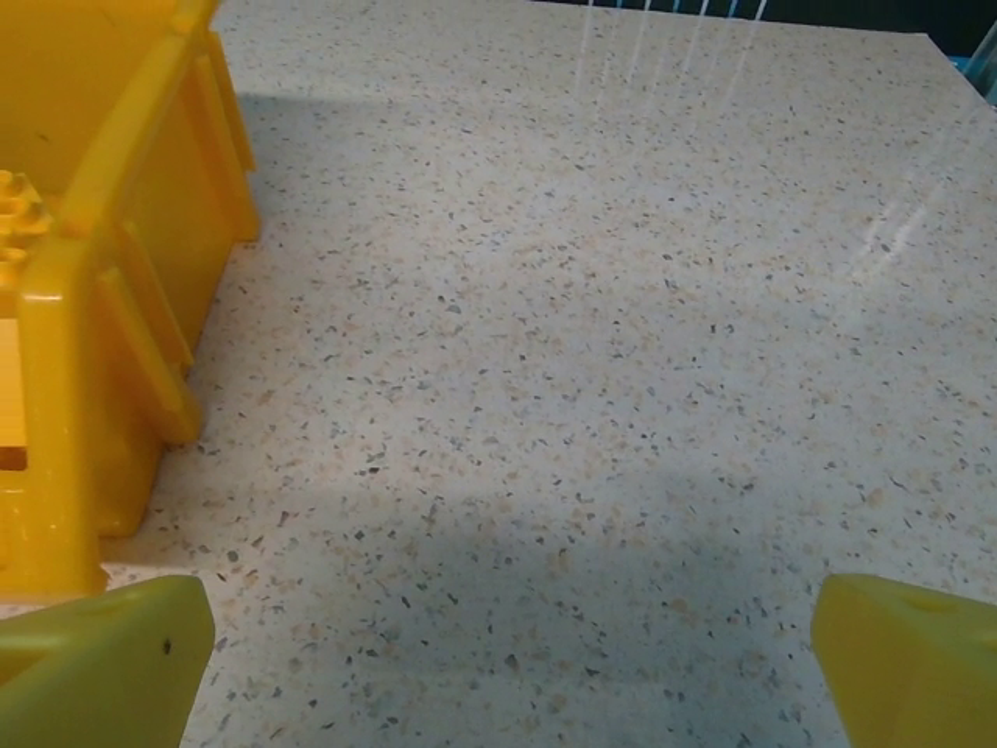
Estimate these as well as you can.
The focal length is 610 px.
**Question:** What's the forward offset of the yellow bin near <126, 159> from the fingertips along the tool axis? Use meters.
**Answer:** About 0.076 meters along the axis.

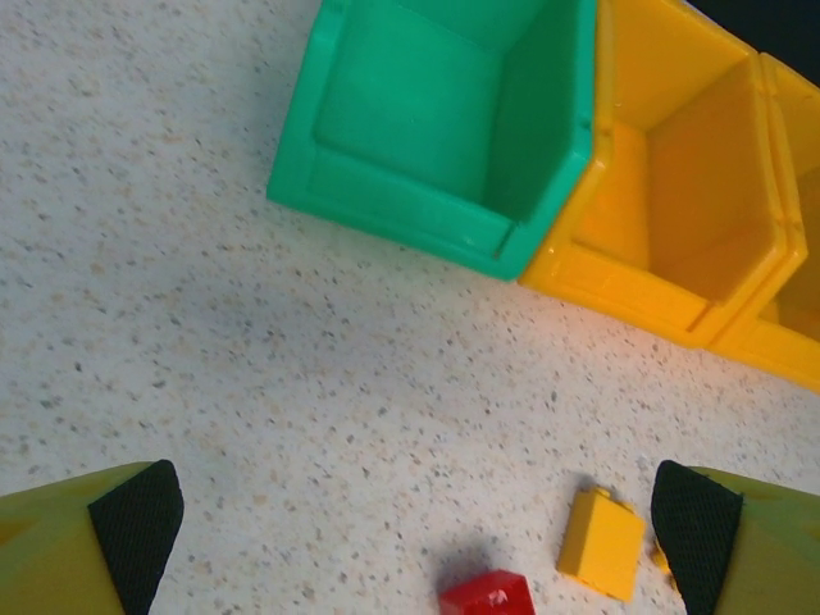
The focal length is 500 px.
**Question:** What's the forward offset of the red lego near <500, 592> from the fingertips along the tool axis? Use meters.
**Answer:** About 0.056 meters along the axis.

